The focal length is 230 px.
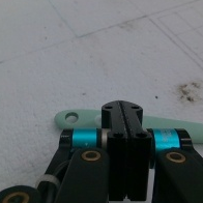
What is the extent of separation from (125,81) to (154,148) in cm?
7.4

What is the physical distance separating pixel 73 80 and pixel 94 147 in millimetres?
77

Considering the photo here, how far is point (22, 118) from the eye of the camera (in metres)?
0.126

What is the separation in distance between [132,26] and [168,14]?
0.038 meters

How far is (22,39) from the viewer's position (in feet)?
0.538

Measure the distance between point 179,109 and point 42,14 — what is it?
130 mm

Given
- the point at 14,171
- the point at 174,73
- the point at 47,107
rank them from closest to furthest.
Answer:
the point at 14,171
the point at 47,107
the point at 174,73

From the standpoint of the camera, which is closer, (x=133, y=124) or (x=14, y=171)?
(x=133, y=124)

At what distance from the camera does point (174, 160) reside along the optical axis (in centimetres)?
7.0

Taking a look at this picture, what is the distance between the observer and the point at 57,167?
0.073m

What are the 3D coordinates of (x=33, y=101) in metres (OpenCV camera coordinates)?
(-0.040, 0.000, 0.133)

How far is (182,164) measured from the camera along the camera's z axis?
6.7 centimetres

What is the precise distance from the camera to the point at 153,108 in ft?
0.448

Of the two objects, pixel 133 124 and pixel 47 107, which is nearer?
pixel 133 124

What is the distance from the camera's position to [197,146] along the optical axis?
0.124m

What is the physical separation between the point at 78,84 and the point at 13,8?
3.79 inches

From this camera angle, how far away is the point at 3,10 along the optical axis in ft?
0.598

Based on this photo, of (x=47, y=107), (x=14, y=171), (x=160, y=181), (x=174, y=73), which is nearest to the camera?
(x=160, y=181)

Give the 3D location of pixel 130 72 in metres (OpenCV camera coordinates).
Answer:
(0.020, -0.020, 0.153)

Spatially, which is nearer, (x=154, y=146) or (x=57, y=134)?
(x=154, y=146)

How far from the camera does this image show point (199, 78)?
15.4 centimetres

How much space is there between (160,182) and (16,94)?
0.101 meters

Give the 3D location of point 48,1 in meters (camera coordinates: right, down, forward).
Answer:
(-0.046, -0.085, 0.194)
